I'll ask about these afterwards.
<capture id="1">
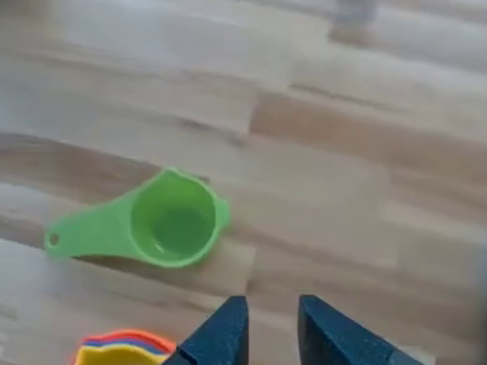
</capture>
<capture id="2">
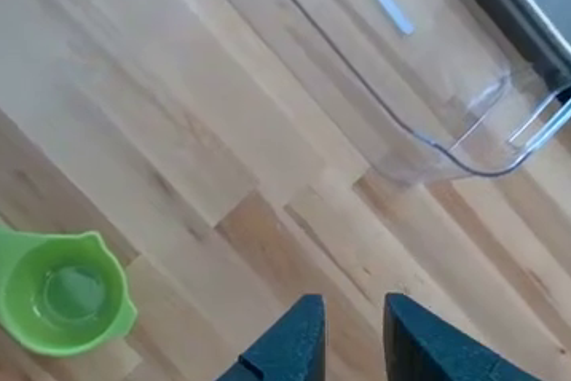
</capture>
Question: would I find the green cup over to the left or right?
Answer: left

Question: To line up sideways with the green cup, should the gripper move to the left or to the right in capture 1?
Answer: left

